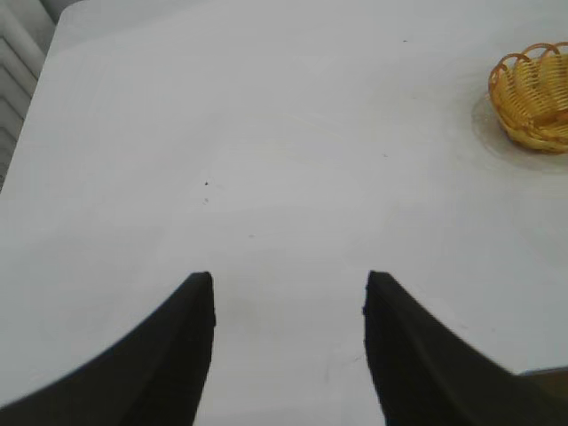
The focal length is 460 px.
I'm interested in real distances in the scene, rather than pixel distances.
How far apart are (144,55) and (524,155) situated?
43.4cm

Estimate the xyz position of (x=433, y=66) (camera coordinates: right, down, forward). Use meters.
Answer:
(0.159, -0.149, 0.509)

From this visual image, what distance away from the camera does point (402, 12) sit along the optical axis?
566 millimetres

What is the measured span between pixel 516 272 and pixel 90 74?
0.49 metres

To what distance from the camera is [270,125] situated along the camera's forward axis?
18.68 inches

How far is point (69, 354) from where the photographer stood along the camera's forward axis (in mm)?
354

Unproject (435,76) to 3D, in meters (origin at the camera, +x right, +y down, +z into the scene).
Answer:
(0.158, -0.135, 0.499)

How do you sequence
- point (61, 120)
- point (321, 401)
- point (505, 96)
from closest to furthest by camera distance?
point (321, 401), point (505, 96), point (61, 120)

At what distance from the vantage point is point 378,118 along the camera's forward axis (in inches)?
18.50

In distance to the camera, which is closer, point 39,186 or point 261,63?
point 39,186

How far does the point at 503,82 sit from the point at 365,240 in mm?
205

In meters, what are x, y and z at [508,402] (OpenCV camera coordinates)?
(0.032, 0.029, 0.067)

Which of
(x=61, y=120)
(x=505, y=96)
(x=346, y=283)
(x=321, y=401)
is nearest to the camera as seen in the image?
(x=321, y=401)

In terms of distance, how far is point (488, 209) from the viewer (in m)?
0.40

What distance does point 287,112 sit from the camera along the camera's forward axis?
48.4cm

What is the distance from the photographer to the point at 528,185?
41.1 cm

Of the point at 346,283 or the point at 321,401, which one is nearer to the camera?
the point at 321,401

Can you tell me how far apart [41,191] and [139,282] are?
152mm

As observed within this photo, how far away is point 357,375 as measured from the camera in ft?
1.08

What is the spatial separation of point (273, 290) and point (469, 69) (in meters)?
0.33

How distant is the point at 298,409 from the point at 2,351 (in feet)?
0.77

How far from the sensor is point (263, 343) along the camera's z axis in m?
0.35

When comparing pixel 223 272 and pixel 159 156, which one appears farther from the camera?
pixel 159 156
